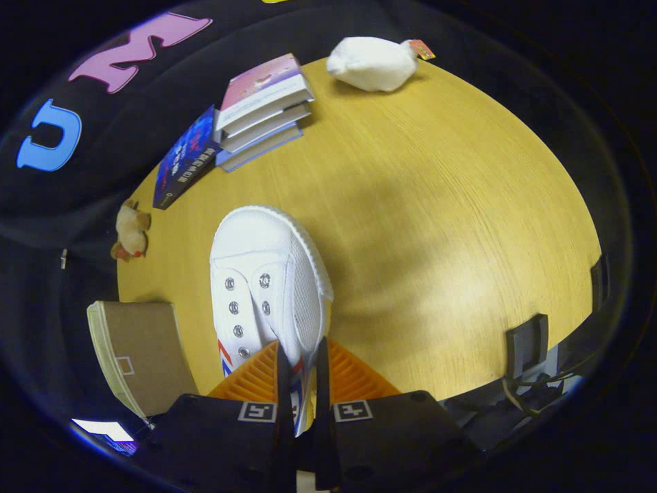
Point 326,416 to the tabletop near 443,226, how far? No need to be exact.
about 22cm

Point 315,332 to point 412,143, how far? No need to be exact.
about 27cm

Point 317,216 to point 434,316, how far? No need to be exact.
about 19cm

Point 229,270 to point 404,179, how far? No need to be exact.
about 22cm

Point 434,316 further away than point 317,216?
no

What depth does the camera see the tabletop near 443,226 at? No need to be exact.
about 22cm

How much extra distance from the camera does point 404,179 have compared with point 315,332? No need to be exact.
about 12cm

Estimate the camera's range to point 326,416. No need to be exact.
about 6cm

